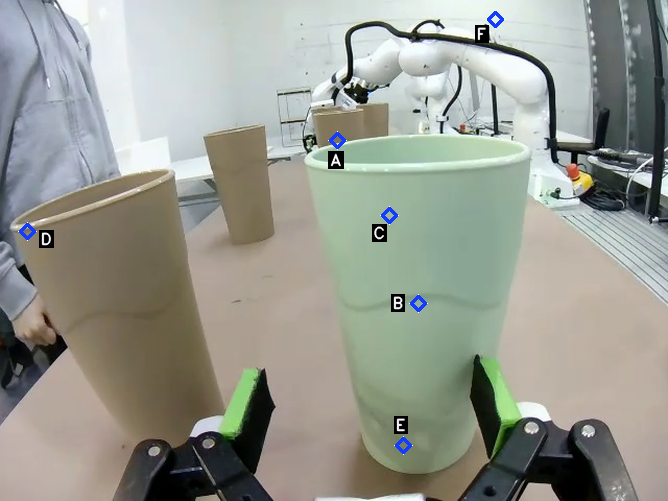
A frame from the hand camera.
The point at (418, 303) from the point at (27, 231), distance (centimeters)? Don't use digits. fifteen centimetres
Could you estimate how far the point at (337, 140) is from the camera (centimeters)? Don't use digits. sixty-two centimetres
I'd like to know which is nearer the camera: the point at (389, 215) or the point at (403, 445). the point at (389, 215)
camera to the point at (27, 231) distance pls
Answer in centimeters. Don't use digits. twelve centimetres
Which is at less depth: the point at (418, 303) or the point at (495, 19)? the point at (418, 303)
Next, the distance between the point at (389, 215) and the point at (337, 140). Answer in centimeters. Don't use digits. fifty-four centimetres
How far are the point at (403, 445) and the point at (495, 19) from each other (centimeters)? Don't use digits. four hundred twelve centimetres
